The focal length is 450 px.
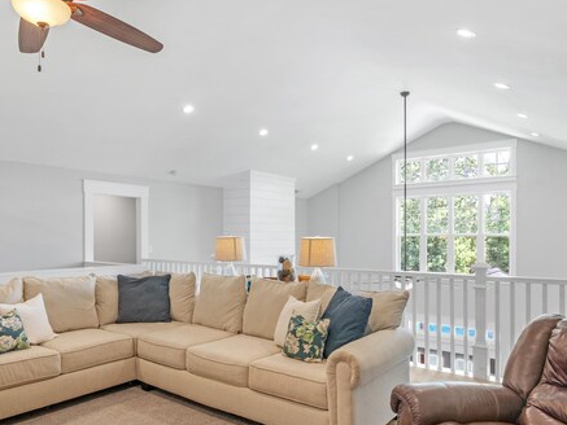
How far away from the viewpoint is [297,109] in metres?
6.07

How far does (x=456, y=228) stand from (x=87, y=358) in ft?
22.8

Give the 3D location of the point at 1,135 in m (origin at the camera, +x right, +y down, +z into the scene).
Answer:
(-2.95, -0.80, 4.68)

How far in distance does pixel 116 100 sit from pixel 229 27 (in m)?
1.50

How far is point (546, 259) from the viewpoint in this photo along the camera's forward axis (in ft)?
24.8

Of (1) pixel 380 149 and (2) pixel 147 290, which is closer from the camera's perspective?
(2) pixel 147 290

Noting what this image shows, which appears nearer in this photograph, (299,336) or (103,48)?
(299,336)

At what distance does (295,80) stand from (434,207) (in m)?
4.61

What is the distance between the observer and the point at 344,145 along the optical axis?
7855 millimetres

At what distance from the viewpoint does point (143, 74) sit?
4501 mm

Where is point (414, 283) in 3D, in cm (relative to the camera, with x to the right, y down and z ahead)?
(121, 66, 420)

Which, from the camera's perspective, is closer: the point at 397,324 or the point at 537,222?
the point at 397,324

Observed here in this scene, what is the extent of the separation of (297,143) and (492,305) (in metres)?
4.78

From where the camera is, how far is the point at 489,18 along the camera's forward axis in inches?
118

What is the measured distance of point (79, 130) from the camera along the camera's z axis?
5.04 m

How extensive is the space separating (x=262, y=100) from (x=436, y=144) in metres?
4.34

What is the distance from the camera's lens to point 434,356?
7.98 meters

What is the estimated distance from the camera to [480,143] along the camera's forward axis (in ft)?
26.6

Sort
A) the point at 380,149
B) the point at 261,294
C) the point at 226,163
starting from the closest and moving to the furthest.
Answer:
the point at 261,294 < the point at 226,163 < the point at 380,149

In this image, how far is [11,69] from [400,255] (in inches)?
291

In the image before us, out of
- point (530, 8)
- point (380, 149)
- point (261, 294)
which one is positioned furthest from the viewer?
point (380, 149)

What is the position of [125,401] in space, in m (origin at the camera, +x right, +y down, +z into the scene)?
(-1.31, 1.56, 3.59)

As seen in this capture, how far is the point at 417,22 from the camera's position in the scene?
346 centimetres
